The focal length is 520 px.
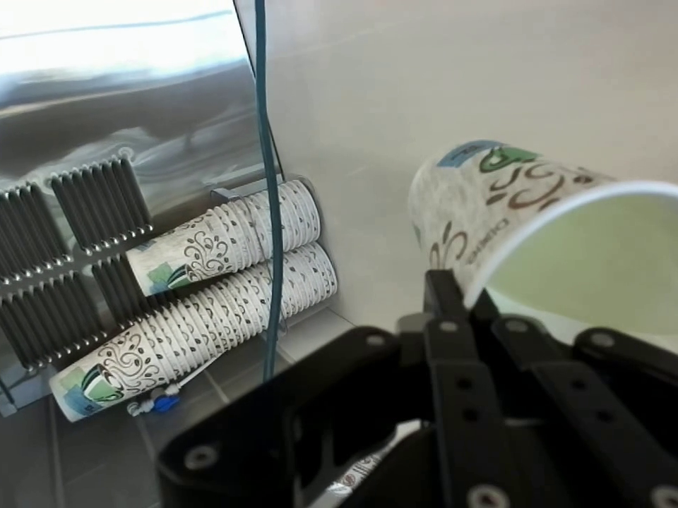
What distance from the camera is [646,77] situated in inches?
10.74

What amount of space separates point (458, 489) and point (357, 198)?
53.9 cm

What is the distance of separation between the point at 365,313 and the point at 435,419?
0.614 m

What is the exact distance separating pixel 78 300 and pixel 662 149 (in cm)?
63.9

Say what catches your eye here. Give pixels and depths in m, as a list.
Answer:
- slotted steel panel [77,98]: 0.611 m

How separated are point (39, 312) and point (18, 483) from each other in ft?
0.696

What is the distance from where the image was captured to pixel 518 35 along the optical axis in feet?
1.089

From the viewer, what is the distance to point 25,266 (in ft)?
2.037

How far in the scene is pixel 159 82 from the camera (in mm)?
650

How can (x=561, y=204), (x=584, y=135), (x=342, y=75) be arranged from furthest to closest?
(x=342, y=75), (x=584, y=135), (x=561, y=204)

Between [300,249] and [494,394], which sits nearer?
[494,394]

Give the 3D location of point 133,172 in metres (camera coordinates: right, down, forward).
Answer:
(-0.256, -0.102, 0.657)

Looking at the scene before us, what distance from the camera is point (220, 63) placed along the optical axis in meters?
0.678

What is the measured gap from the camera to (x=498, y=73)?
357mm

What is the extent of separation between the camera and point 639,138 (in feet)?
0.945

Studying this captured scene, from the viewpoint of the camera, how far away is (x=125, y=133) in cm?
64.4

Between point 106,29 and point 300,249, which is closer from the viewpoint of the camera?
point 106,29

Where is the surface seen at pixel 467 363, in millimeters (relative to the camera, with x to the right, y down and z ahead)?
(26, 22, 103)
